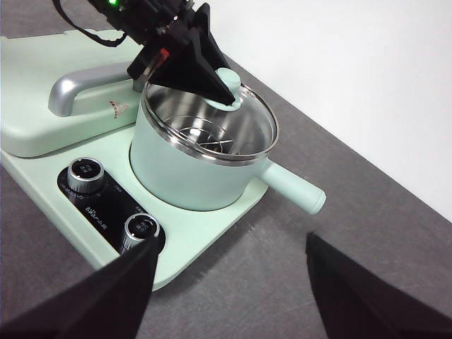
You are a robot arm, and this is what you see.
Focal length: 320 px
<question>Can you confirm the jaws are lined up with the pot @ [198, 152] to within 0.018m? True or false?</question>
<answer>False</answer>
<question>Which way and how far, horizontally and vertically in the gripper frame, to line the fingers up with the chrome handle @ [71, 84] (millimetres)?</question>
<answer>163 to the left, then 34 up</answer>
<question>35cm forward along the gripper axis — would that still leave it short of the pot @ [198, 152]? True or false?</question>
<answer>False</answer>
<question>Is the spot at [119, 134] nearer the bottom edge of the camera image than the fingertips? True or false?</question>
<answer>False</answer>
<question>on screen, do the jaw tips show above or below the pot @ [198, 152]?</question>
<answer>Below</answer>
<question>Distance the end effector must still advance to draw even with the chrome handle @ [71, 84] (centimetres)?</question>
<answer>23.0</answer>
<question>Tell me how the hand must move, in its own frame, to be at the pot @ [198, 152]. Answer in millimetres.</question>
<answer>32 to the left, then 22 down, then 182 forward</answer>
